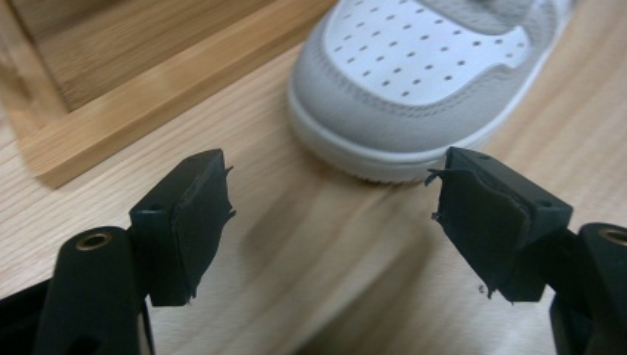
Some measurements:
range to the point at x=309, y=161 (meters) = 0.128
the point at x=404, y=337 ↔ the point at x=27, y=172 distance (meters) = 0.160
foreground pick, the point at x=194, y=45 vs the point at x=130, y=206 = point at x=130, y=206
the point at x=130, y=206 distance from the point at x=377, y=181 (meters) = 0.096
